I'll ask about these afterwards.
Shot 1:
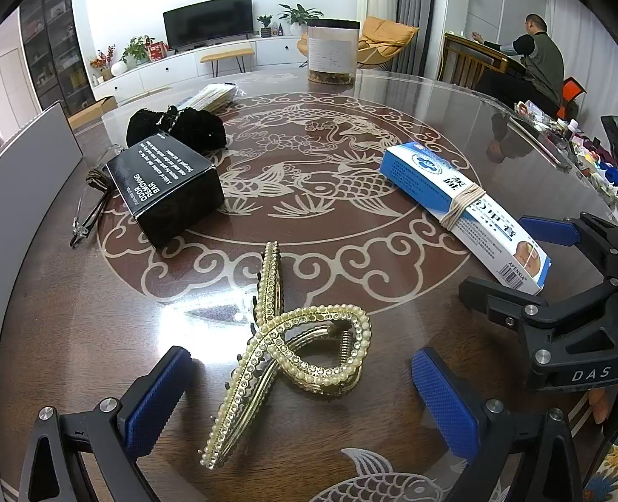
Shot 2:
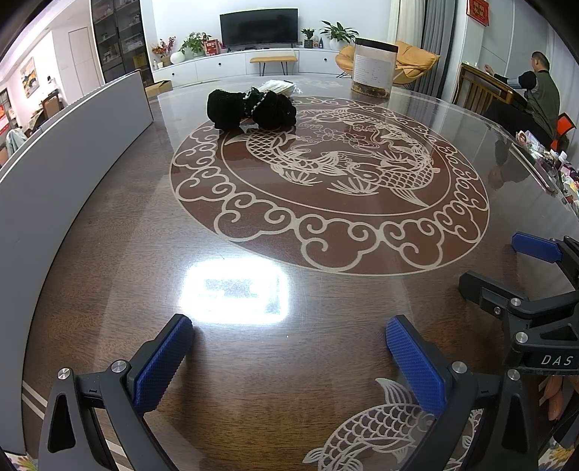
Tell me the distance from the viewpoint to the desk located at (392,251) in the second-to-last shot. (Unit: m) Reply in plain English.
0.139 meters or so.
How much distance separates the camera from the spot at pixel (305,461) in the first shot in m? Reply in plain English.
0.075 meters from the camera.
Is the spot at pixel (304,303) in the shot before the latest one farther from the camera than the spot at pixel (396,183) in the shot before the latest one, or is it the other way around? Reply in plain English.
The spot at pixel (396,183) in the shot before the latest one lies farther out.
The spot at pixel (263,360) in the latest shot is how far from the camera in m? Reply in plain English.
Looks like 0.092 meters.
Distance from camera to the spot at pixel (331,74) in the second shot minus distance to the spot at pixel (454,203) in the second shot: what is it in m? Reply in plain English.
1.983 meters farther.
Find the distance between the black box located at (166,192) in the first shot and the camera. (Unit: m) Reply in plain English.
The camera is 0.120 meters from the black box located at (166,192) in the first shot.
